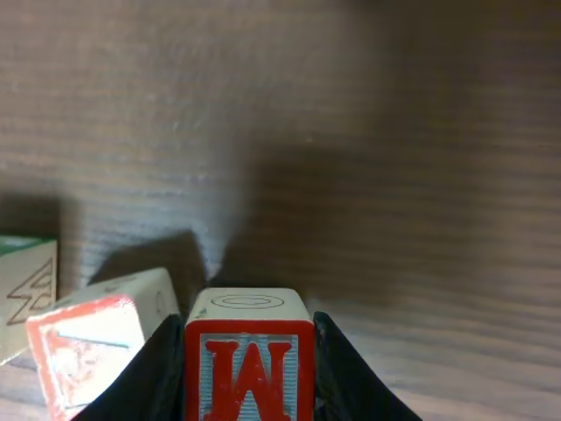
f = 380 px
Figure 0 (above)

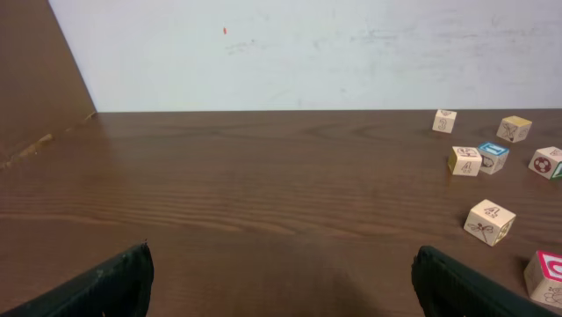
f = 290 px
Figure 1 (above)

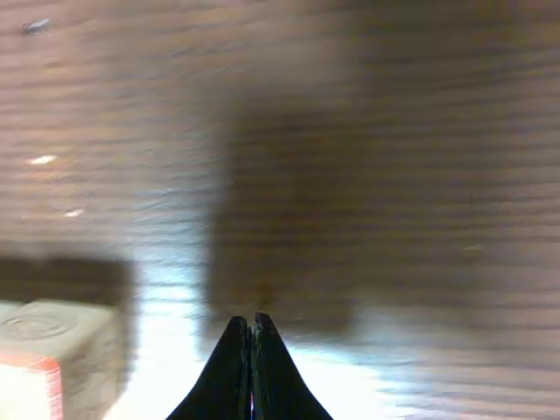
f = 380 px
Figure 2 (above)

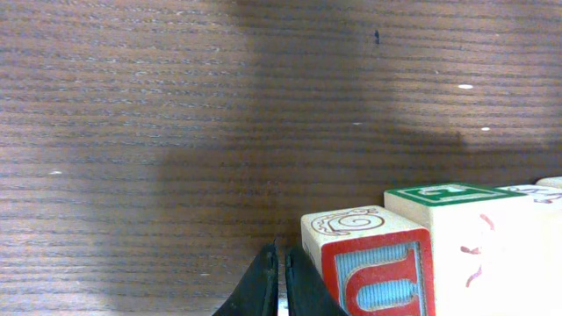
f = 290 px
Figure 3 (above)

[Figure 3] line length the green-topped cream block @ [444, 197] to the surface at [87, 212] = 11.2cm.
